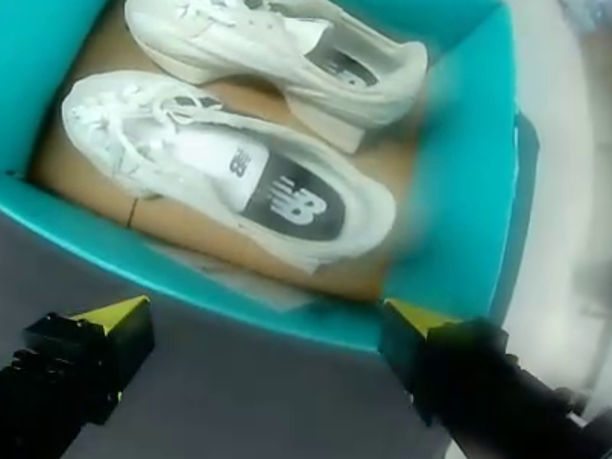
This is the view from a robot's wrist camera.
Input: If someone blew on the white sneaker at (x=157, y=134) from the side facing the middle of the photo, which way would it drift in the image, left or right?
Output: Left.
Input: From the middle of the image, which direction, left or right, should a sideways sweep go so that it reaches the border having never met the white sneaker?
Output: Right.
